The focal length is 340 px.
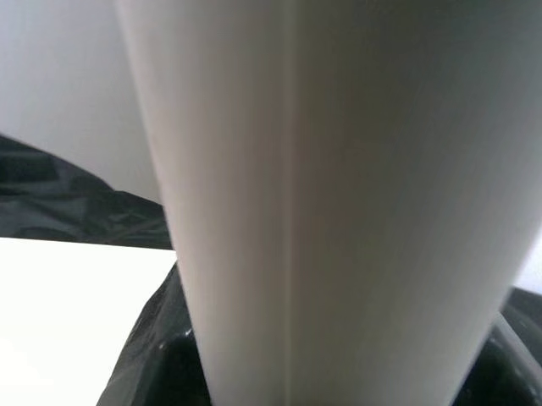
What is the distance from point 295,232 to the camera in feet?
0.149

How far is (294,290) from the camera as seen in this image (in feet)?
0.164

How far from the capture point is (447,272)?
48 mm

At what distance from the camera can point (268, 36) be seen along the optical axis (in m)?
0.036

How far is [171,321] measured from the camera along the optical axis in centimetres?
5.9

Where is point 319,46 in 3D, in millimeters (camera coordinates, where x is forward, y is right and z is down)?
(35, 5, -15)

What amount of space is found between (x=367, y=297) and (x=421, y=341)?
1.5cm

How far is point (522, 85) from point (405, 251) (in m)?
0.023

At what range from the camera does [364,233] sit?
4.4cm

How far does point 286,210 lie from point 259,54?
0.061ft

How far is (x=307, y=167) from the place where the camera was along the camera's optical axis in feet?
0.135

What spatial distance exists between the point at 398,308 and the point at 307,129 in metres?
0.031

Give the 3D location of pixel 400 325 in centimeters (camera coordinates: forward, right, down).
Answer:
(5.3, 2.0, 2.0)

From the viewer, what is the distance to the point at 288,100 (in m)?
0.038

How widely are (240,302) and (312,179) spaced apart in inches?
0.96

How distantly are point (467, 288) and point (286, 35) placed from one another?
0.044 m

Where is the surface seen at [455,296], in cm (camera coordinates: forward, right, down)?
(5.1, 2.8, 1.5)

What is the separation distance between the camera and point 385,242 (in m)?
0.045
